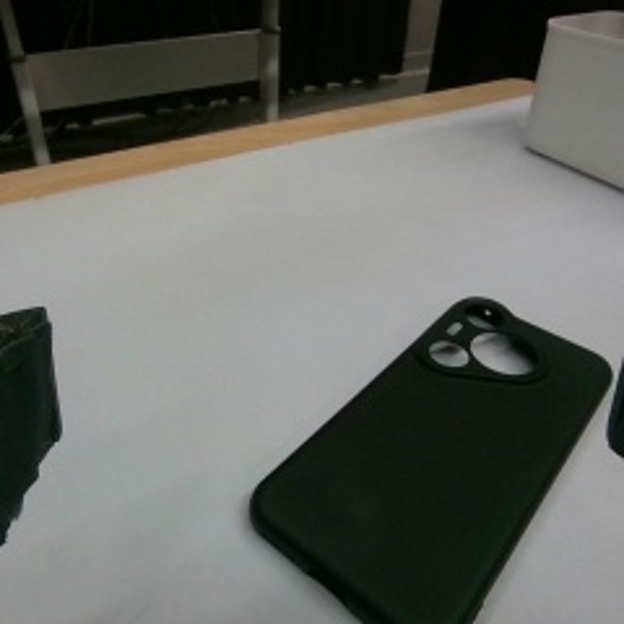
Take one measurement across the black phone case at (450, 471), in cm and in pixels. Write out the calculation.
Physical span ≈ 7.5 cm
Edges: (343, 408), (529, 517)
Span in the image = √((529 - 343)² + (517 - 408)²) = 216 px
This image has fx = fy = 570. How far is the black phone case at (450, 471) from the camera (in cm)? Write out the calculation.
Depth = focal length · physical span / span in the image = 570 · 7.5 / 216 = 19.8 cm
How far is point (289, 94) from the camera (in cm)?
248.1
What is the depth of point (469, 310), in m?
0.279
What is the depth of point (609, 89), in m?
0.385
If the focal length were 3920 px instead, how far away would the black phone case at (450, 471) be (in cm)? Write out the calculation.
Depth = focal length · physical span / span in the image = 3920 · 7.5 / 216 = 136.1 cm
